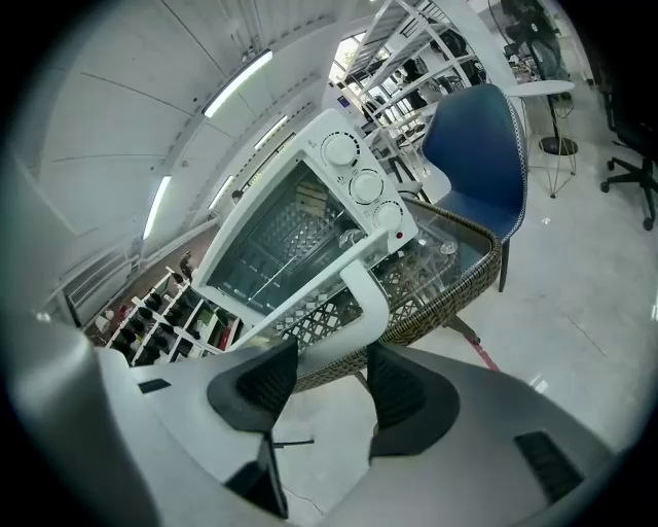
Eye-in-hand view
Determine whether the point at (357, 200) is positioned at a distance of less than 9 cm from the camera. no
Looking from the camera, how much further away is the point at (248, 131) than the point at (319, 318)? Roughly 246.2 cm.
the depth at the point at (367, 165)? Its depth is about 19.7 cm.
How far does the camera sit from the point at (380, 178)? 20.9 cm.
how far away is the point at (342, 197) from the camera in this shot 22.4 cm or so.
